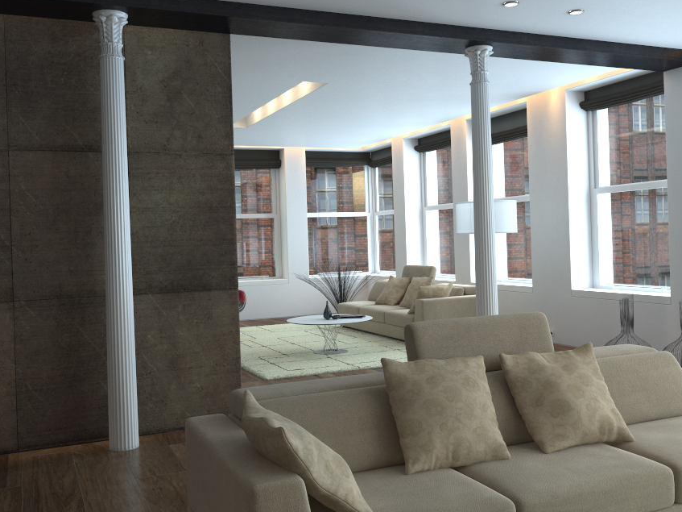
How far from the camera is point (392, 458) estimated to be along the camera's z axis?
2.99m

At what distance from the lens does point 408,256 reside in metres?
11.9

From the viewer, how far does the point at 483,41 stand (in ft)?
18.8

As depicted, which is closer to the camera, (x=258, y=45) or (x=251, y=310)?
(x=258, y=45)

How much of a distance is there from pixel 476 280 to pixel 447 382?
2990mm

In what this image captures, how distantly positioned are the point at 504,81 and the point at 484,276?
279 cm

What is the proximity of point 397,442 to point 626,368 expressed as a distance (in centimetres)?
139

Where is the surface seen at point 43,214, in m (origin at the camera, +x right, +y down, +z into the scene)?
(-2.01, -0.28, 4.78)

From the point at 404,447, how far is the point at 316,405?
399 mm

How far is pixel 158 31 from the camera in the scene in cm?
508

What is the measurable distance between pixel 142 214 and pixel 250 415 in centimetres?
287

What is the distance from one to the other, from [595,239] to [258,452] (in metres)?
6.79

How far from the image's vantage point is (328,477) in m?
2.40

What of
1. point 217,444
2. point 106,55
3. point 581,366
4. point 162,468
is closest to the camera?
point 217,444

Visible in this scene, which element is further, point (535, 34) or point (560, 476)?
point (535, 34)

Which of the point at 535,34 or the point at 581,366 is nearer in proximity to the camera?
the point at 581,366

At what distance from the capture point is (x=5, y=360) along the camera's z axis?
4.70 metres

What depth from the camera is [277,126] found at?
33.6ft

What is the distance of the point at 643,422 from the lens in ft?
11.8

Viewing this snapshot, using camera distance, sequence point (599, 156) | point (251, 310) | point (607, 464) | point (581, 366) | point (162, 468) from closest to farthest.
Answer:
point (607, 464)
point (581, 366)
point (162, 468)
point (599, 156)
point (251, 310)

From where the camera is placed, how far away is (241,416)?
300 centimetres

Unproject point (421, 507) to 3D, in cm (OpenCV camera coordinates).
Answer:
(28, 89, 255)

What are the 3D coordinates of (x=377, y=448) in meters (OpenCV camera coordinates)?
(0.15, 0.80, 2.98)
